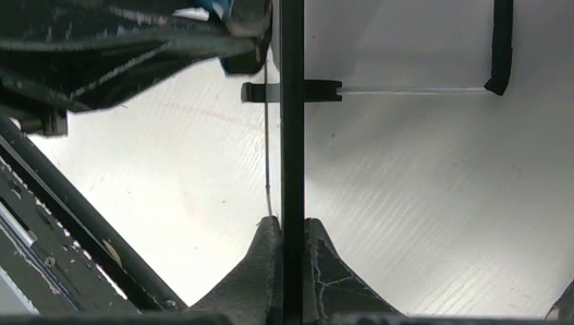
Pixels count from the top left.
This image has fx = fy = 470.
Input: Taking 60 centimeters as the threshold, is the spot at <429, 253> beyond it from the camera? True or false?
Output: false
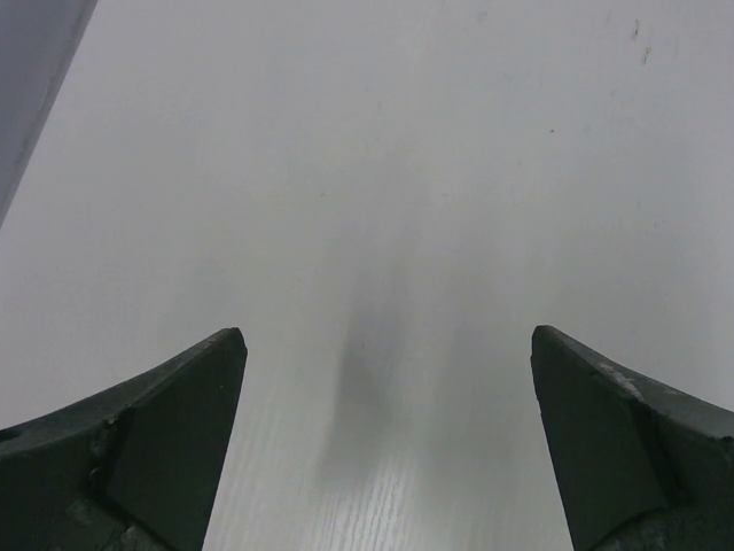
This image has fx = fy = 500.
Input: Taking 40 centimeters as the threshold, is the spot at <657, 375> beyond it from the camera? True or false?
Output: false
